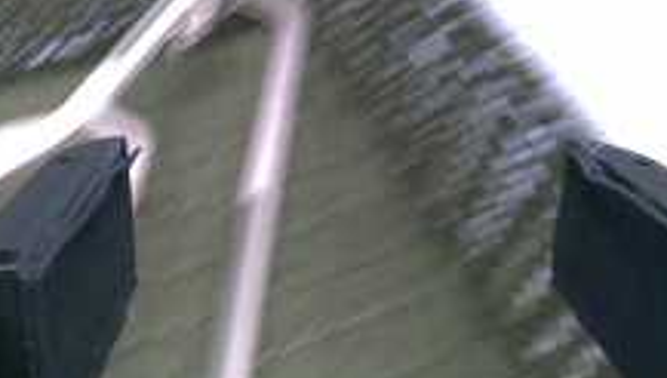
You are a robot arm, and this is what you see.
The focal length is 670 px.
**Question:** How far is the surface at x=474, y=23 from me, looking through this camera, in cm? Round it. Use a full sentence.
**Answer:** The distance between the lens and the surface at x=474, y=23 is 22cm.

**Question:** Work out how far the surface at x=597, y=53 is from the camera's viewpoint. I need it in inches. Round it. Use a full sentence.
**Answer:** From the lens, the surface at x=597, y=53 is about 15in away.

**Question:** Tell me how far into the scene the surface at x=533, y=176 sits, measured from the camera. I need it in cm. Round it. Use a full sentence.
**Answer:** The camera sees the surface at x=533, y=176 at a depth of 22cm.

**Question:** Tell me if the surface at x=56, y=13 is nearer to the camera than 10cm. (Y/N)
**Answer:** N

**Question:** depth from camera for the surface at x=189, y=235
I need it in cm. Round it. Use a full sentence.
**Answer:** The surface at x=189, y=235 has a depth from the camera of 28cm.

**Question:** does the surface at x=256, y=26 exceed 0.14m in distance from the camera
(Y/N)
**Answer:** Y

